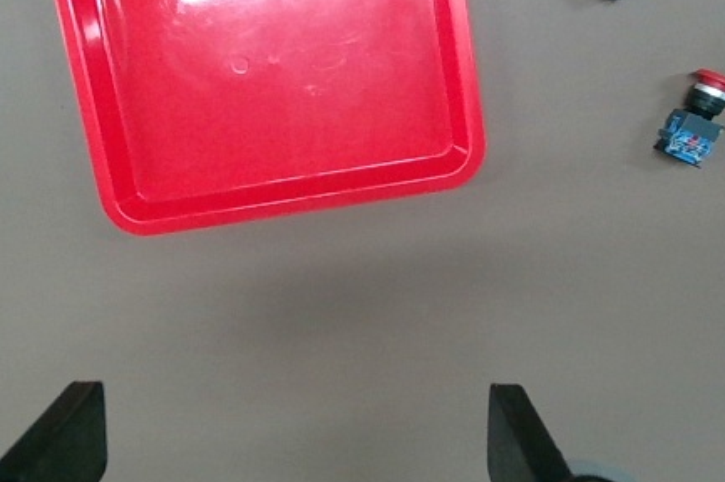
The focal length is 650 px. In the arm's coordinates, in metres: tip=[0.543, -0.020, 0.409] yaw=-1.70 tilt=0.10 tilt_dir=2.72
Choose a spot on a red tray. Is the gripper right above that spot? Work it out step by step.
Red tray: pixel (270, 44)
Spot straight below the gripper: (342, 137)
Offset right in the picture ≈ -0.061 m
Offset up in the picture ≈ 0.081 m
Picture right, in the arm's axes = (cos(yaw), sin(yaw)) = (cos(-1.70), sin(-1.70)) = (-0.129, -0.992)
Picture up, in the arm's axes = (-sin(yaw), cos(yaw)) = (0.992, -0.129)
Move = offset right * picture right + offset up * picture up = -0.061 * (-0.129, -0.992) + 0.081 * (0.992, -0.129) = (0.088, 0.050) m
Goal = tip + move = (0.543, -0.020) + (0.088, 0.050) = (0.631, 0.030) m
Distance to move = sqrt(0.088^2 + 0.050^2) = 0.101 m
Lined up (within 0.02 m)? 0.101 >= 0.02, so no
